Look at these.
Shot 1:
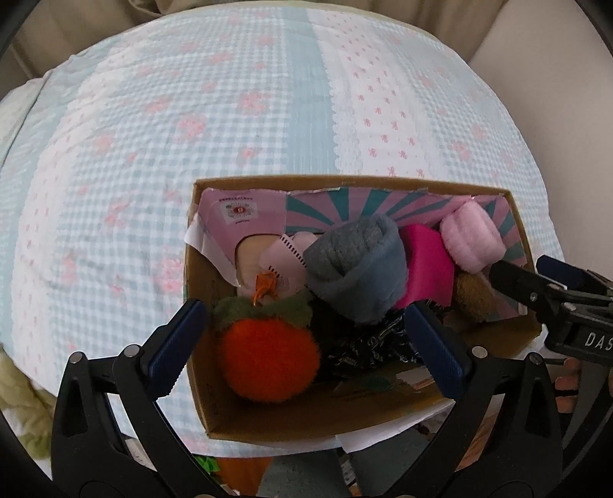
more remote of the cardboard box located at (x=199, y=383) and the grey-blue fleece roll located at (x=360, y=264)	the grey-blue fleece roll
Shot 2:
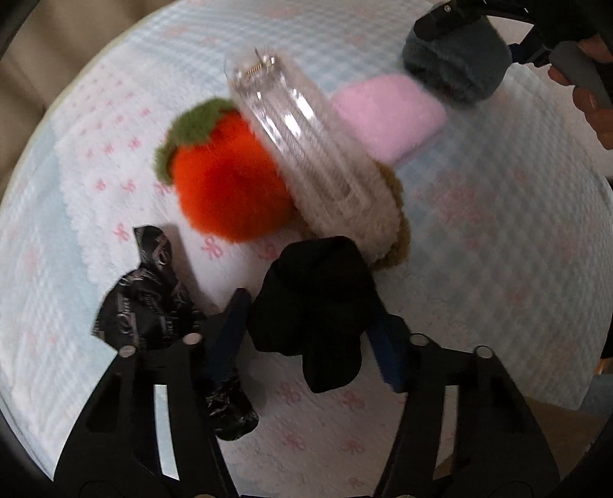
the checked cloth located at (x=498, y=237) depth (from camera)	14cm
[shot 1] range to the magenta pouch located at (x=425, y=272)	21cm
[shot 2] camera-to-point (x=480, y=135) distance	16cm
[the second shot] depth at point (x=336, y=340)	9cm
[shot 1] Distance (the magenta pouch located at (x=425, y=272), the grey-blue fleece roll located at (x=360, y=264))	8cm
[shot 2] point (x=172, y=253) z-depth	13cm
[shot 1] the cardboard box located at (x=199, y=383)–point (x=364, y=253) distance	15cm
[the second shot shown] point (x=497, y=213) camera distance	14cm
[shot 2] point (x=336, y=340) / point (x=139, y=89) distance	30cm
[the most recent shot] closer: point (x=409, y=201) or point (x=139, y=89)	point (x=409, y=201)
